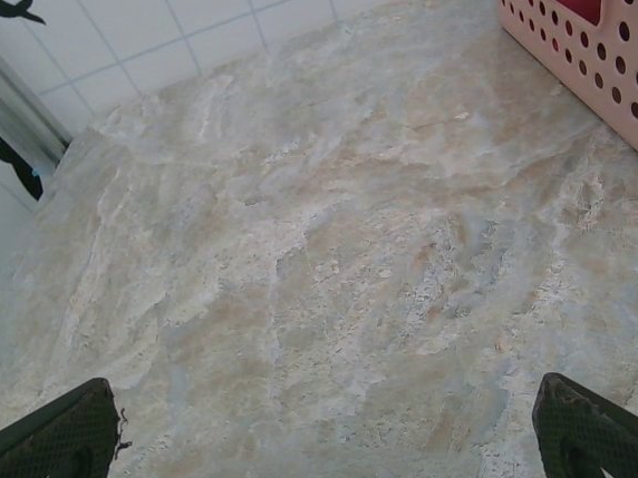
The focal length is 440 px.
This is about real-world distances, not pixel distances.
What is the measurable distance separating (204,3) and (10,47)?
0.645 ft

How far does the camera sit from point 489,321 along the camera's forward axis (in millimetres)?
177

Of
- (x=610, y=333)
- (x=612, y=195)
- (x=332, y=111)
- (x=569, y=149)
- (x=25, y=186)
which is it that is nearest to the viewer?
(x=610, y=333)

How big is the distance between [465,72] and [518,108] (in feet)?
0.188

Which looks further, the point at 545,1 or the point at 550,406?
the point at 545,1

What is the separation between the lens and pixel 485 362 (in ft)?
0.546

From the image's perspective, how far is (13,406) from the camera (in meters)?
0.232

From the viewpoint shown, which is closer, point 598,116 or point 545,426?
point 545,426

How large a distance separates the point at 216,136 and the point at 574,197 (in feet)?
0.852

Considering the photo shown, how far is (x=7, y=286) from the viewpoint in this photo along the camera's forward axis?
31.2 centimetres

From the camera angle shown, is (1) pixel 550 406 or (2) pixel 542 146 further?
(2) pixel 542 146

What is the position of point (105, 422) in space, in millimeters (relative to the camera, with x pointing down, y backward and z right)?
(39, -91, -45)

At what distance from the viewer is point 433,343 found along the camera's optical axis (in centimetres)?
17.8

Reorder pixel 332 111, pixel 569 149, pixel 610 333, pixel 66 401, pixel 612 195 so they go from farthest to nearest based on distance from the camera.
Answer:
pixel 332 111 > pixel 569 149 > pixel 612 195 > pixel 610 333 > pixel 66 401

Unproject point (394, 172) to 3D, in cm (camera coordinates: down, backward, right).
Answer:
(-3.9, -25.5, 4.4)

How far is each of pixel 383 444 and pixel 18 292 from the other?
0.911 feet

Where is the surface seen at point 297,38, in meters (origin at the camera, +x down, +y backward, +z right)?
(-0.194, -0.427, -0.021)

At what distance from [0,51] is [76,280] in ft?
0.958

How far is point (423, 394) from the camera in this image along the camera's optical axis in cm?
16.6

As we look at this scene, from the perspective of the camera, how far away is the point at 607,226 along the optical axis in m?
0.187

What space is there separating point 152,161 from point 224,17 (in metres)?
0.165

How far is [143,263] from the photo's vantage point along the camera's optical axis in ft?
0.908

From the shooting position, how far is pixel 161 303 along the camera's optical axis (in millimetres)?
247
